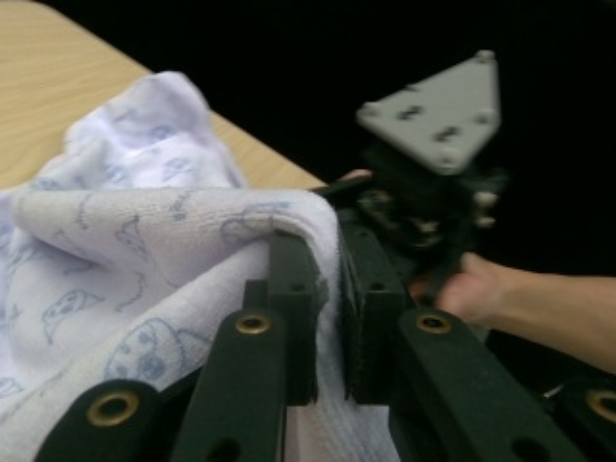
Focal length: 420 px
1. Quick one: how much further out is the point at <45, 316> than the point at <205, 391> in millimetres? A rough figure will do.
151
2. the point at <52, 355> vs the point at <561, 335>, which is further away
point at <561, 335>
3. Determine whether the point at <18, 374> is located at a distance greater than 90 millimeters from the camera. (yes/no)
yes
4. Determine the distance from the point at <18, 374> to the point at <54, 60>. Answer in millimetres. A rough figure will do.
371
